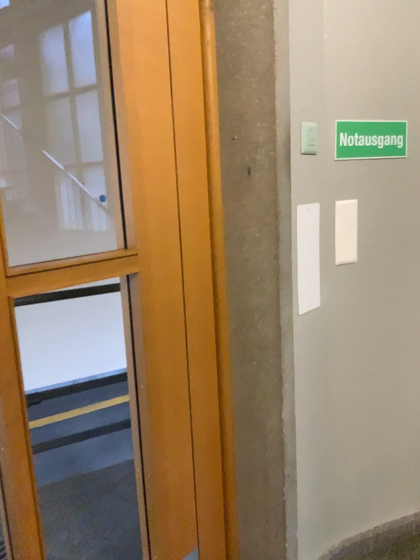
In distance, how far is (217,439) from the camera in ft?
4.95

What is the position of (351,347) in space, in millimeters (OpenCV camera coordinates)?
(487, 232, 1704)

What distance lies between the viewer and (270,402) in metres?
1.42

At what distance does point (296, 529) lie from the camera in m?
1.56

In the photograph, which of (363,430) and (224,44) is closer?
(224,44)

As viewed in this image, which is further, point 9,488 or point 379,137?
point 379,137

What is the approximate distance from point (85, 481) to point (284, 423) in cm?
136

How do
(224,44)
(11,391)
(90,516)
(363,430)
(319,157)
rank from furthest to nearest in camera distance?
1. (90,516)
2. (363,430)
3. (319,157)
4. (224,44)
5. (11,391)

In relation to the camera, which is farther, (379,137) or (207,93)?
(379,137)

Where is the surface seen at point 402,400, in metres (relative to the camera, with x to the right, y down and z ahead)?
(0.72, 0.45, 1.85)

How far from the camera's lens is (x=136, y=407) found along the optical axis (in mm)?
1272

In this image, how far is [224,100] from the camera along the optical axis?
131 cm

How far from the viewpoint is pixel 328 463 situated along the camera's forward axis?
174 cm

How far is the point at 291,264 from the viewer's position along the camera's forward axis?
1.38m

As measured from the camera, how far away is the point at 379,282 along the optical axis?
1.72 metres

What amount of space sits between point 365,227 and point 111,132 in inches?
36.3

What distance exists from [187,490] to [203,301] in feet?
1.80

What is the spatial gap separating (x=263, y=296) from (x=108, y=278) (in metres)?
0.45

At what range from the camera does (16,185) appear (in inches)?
38.9

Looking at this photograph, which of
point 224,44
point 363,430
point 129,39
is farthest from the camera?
point 363,430

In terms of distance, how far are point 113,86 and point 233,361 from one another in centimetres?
81

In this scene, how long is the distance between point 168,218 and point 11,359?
526 mm

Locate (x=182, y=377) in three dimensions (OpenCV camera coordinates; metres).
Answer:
(-0.08, 0.27, 1.37)
